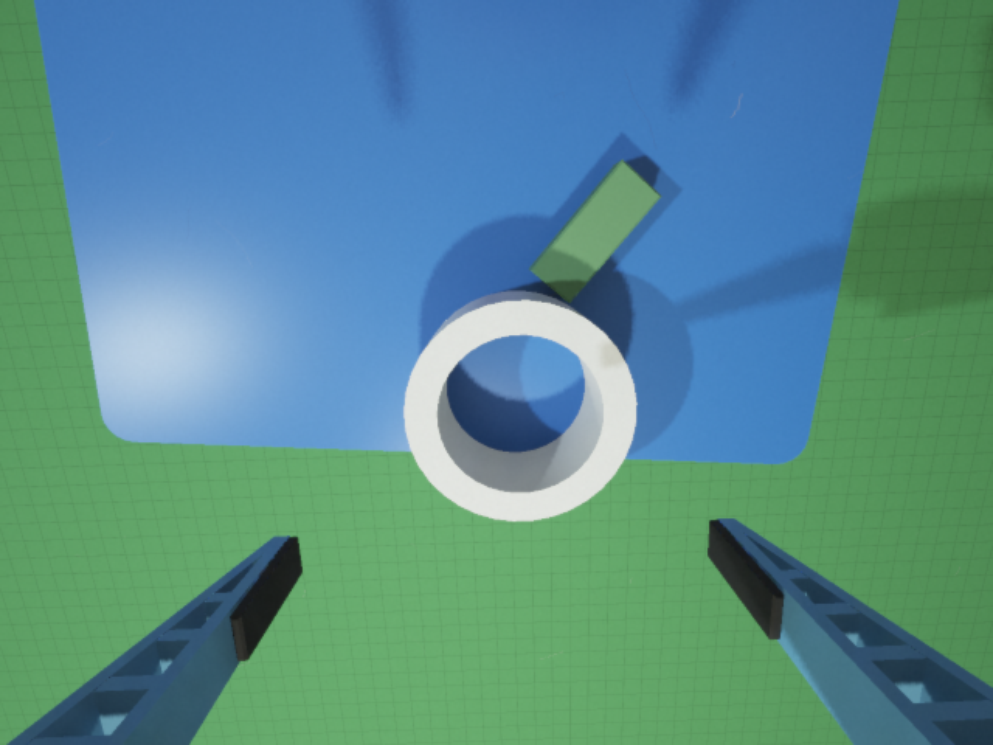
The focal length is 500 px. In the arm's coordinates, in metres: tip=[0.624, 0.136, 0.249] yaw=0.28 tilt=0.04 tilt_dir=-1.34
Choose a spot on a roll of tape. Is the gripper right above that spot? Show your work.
Roll of tape: at (532, 471)
Going straight down, the gripper lands at: (498, 376)
Error right in the image ≈ 0.016 m
Error up in the image ≈ -0.044 m
Image right, in the arm's axes = (cos(yaw), sin(yaw)) = (cos(0.28), sin(0.28)) = (0.961, 0.276)
Image up, in the arm's axes = (-sin(yaw), cos(yaw)) = (-0.276, 0.961)
Move = error right · image right + error up · image up = 0.016 · (0.961, 0.276) + (-0.044) · (-0.276, 0.961) = (0.028, -0.038) m
Goal = tip + move = (0.624, 0.136) + (0.028, -0.038) = (0.652, 0.098) m
Length of the move = √(0.028² + (-0.038)²) = 0.047 m
Lined up (within 0.02 m)? 0.047 ≥ 0.02, so no
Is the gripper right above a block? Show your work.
Block: at (595, 230)
Going straight down, the gripper lands at: (498, 376)
Error right in the image ≈ 0.048 m
Error up in the image ≈ 0.075 m
Image right, in the arm's axes = (cos(yaw), sin(yaw)) = (cos(0.28), sin(0.28)) = (0.961, 0.276)
Image up, in the arm's axes = (-sin(yaw), cos(yaw)) = (-0.276, 0.961)
Move = error right · image right + error up · image up = 0.048 · (0.961, 0.276) + 0.075 · (-0.276, 0.961) = (0.025, 0.085) m
Goal = tip + move = (0.624, 0.136) + (0.025, 0.085) = (0.649, 0.221) m
Length of the move = √(0.025² + 0.085²) = 0.089 m
Lined up (within 0.02 m)? 0.089 ≥ 0.02, so no
